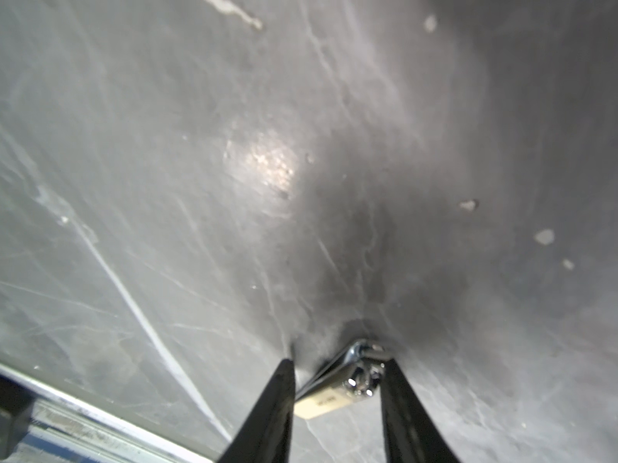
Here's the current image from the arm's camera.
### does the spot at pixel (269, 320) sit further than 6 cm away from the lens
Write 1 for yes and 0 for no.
1

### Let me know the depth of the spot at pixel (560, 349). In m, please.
0.076 m.

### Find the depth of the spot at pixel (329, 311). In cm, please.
8.4 cm.

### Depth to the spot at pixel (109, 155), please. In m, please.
0.071 m.

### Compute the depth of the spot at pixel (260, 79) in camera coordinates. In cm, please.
5.7 cm.

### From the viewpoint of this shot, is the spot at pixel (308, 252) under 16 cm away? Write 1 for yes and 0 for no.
1

